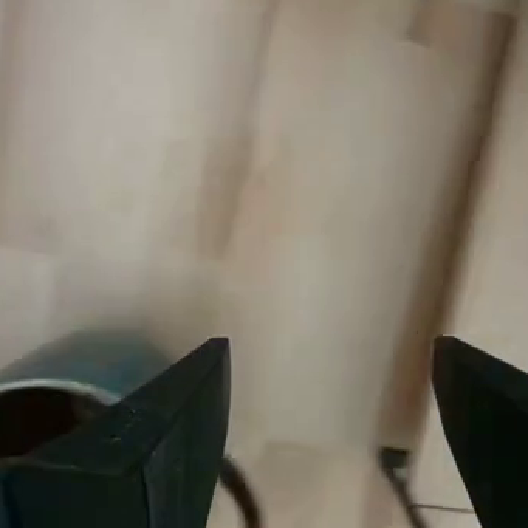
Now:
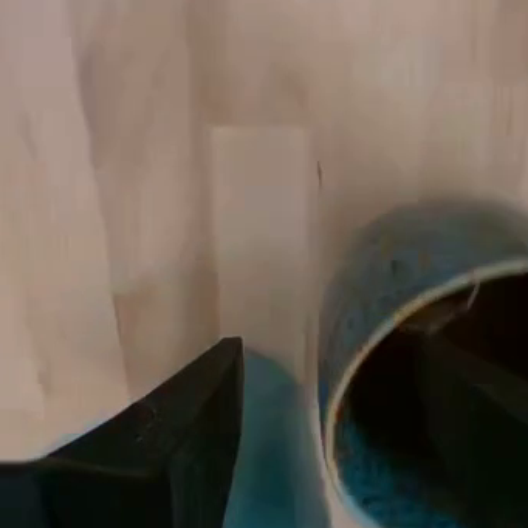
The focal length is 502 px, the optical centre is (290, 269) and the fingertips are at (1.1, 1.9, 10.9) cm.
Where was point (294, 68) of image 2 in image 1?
[53, 216]
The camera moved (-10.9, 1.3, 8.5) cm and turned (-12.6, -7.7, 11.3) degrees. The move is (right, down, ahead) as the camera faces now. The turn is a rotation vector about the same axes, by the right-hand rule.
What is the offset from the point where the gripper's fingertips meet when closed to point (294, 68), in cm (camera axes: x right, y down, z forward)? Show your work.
Match in image 1: (53, 216)
Lens distortion: small
Corrected for the turn = (53, 216) rotated by (12.6, 7.7, -11.3) degrees = (107, 148)
Parallax in x = 107 - 294 = -187 px
Pixels from centre = 107 - 290 = -183 px
Depth = (focal length · move right - pixels from centre · move ahead) / parallax = (502 · (-10.9) - (-183) · 8.5) / (-187) = (-5471.8 - (-1555.5)) / (-187) = -3916.3 / (-187) = 20.9 cm
Right of the camera = (x - centre x) · depth / focal length = (294 - 290) · 20.9 / 502 = 0.2 cm
Down from the camera = (y - centre y) · depth / focal length = (68 - 269) · 20.9 / 502 = -8.4 cm
From the fingertips = (right, down, depth) - fingertips = (0.2, -8.4, 20.9) - (1.1, 1.9, 10.9) = (-0.9, -10.3, 10.0) cm
Between the fingers? no
